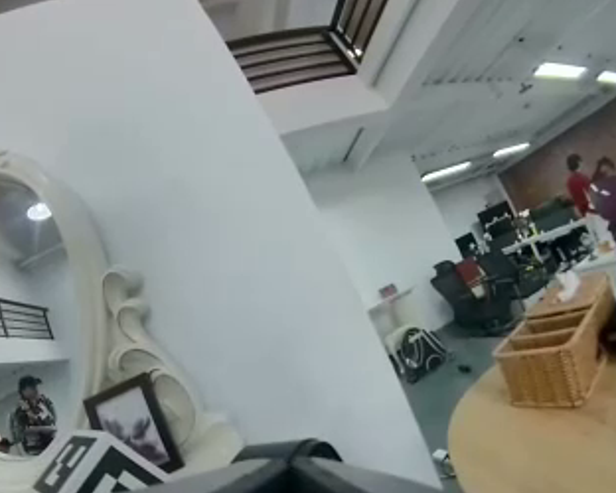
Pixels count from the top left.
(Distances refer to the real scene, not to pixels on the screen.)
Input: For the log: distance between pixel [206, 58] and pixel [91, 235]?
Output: 50.4 centimetres
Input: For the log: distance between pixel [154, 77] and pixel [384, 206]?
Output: 342.0 centimetres
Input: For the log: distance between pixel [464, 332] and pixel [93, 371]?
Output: 387.5 centimetres
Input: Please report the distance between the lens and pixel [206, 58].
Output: 66.8 centimetres
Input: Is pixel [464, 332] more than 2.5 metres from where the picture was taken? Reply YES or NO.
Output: YES
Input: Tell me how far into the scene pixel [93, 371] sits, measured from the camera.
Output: 37.6 centimetres
